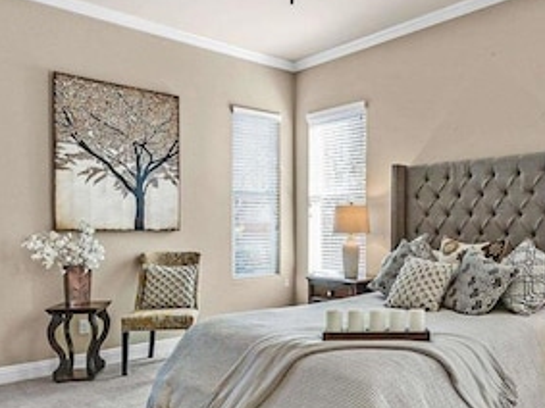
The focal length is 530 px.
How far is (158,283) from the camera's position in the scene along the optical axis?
15.8 ft

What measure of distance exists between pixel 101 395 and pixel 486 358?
2.79 meters

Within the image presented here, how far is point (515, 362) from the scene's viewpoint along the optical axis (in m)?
2.43

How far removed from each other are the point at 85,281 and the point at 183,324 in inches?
32.9

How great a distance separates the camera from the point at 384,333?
2.39m

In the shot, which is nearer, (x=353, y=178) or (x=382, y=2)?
(x=382, y=2)

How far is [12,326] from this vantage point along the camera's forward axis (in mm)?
4466

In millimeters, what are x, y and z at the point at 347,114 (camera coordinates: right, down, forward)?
(790, -897, 5309)

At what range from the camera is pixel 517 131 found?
12.3 ft

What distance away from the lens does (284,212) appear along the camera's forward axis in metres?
5.86

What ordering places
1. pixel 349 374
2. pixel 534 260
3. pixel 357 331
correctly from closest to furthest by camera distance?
pixel 349 374 < pixel 357 331 < pixel 534 260

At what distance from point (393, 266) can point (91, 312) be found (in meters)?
2.33

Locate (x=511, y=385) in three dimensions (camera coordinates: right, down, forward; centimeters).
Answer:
(115, 88, 233)

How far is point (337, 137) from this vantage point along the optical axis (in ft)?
17.9

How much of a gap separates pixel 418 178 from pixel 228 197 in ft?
6.58

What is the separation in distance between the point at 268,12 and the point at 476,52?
177 centimetres

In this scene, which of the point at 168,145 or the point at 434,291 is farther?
the point at 168,145

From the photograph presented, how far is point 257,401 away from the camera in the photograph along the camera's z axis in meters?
2.27

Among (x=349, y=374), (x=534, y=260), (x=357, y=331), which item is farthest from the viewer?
(x=534, y=260)

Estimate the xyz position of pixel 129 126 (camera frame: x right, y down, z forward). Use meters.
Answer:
(-1.17, -0.66, 4.96)

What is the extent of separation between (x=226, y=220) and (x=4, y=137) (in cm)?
192

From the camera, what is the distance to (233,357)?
8.68 ft
